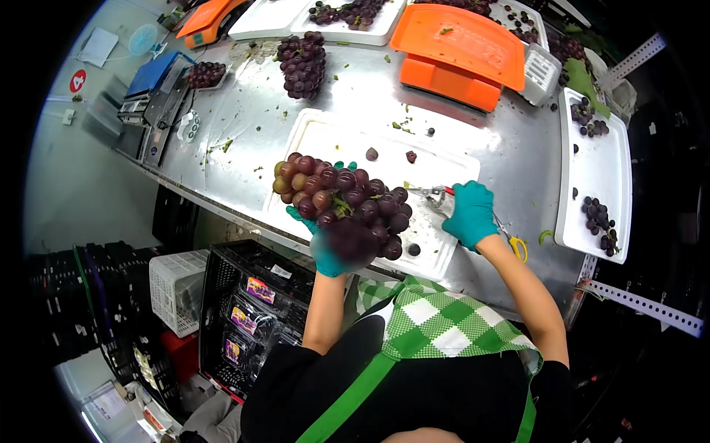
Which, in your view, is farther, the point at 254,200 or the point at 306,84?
the point at 254,200

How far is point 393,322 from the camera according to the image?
0.686ft

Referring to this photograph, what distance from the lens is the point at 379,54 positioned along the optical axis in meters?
0.491

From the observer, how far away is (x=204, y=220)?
1.600 metres

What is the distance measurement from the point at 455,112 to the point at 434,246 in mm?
331

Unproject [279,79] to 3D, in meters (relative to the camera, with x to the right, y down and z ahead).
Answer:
(-0.267, -0.434, 0.523)

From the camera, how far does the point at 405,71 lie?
0.424 meters

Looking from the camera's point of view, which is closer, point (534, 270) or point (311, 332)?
point (311, 332)

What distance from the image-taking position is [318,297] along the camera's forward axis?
14.65 inches

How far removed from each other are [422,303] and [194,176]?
764mm

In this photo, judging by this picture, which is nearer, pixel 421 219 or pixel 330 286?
pixel 330 286

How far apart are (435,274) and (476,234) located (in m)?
0.154

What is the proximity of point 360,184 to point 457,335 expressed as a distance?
0.231 metres

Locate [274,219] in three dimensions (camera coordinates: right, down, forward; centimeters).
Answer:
(-23.8, -1.9, 53.1)

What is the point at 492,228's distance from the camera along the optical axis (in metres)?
0.330

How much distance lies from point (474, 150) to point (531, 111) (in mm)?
253

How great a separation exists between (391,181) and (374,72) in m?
0.314

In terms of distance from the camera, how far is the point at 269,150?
0.529 m

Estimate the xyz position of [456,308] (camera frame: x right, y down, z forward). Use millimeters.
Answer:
(93, 88, 222)

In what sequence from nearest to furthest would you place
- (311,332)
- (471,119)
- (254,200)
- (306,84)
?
(311,332), (306,84), (471,119), (254,200)

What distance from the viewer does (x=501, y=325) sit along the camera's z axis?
0.198 m

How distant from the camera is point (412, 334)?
19.7cm

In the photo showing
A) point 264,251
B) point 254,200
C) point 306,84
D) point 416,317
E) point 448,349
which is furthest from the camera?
point 264,251
